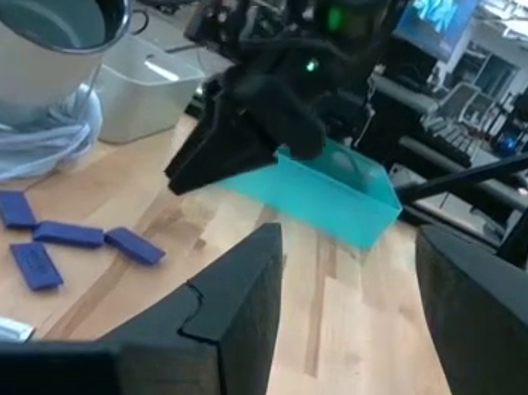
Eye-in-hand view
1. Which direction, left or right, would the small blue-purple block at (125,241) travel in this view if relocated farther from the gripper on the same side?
left
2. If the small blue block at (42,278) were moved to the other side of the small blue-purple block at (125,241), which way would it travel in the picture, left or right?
right
